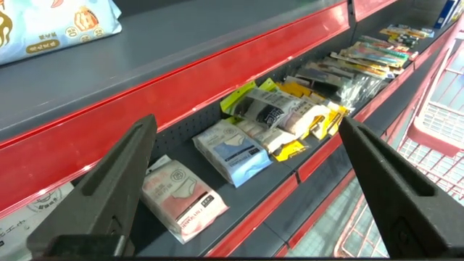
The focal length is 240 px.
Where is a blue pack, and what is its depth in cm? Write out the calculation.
Pixel: (233, 151)
Edges: (214, 167), (247, 136)
Size in pixels = √((247 − 214)² + (167 − 136)²) = 45 px
Actual size ≈ 12.3 cm
Depth = focal length × actual size / size in pixels = 240 × 12.3 / 45 = 65.6 cm
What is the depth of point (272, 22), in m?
0.26
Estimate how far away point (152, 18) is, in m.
0.28
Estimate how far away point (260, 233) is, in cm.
90.5
